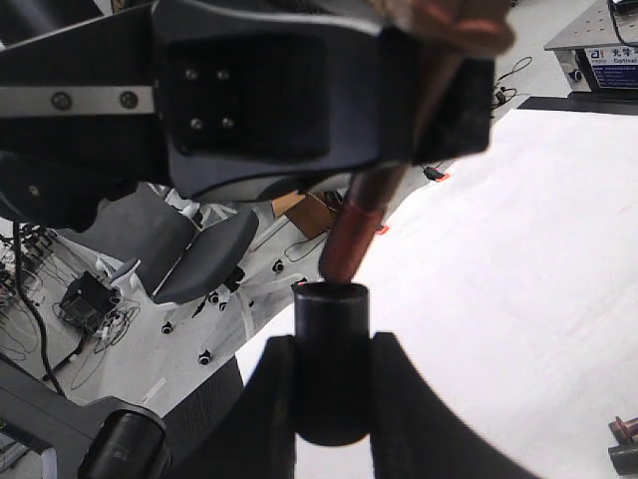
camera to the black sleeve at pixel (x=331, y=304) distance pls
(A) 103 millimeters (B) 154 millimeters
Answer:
A
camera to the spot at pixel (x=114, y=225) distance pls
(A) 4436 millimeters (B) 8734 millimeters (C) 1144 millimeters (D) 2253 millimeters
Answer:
D
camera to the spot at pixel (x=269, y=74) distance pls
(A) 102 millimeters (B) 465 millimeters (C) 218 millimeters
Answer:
A
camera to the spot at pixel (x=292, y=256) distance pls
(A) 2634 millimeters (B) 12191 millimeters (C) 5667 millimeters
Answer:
A
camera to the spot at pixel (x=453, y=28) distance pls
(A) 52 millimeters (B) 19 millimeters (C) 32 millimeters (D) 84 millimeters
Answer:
D
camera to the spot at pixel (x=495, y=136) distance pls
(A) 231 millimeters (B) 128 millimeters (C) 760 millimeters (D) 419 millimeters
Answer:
C
